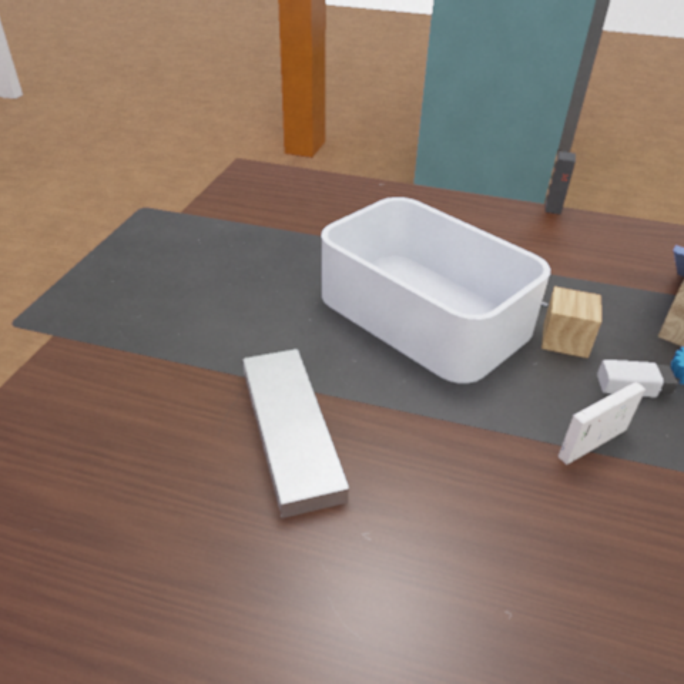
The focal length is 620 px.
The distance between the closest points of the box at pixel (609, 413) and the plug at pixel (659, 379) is 2.9 centimetres.
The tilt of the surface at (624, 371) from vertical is 88 deg.
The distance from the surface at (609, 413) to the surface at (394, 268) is 24.9 centimetres.
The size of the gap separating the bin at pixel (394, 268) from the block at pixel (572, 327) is 0.9 centimetres.
